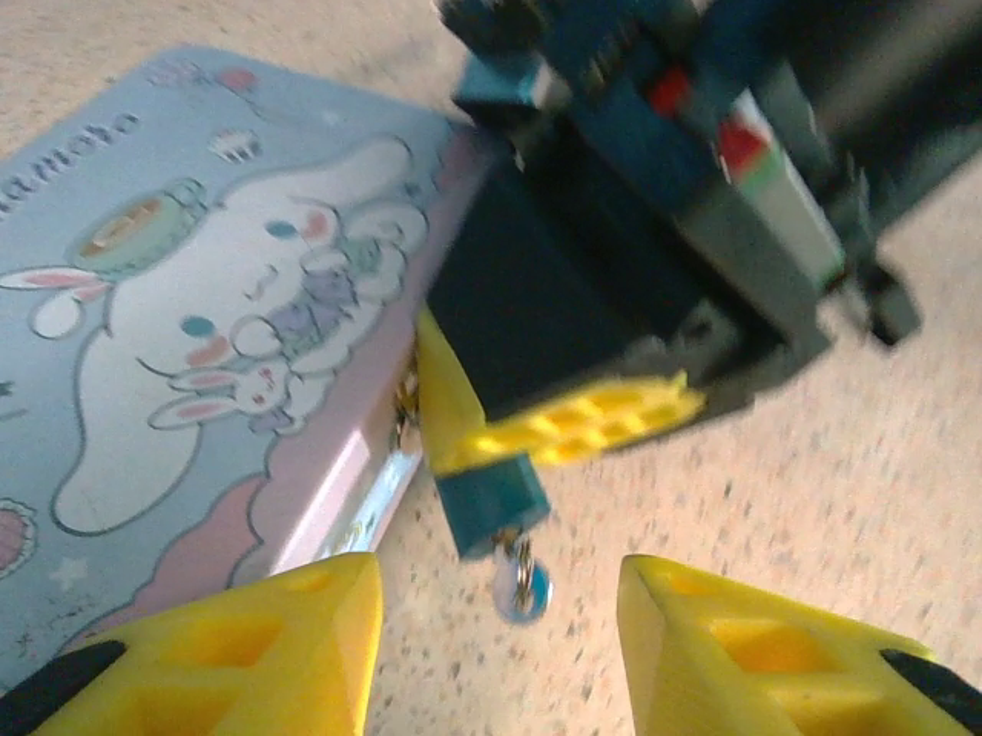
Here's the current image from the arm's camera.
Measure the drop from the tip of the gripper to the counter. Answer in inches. The tips are 3.9 inches up.
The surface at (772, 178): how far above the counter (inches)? Its height is 6.0 inches.
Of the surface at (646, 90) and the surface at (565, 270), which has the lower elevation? It's the surface at (565, 270).
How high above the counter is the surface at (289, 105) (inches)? It's 3.1 inches up.
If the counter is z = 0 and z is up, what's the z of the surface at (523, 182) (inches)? Its height is 4.5 inches.
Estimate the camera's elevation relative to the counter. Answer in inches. The camera is at 7.7 inches.
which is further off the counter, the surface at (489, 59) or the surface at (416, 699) It's the surface at (489, 59).
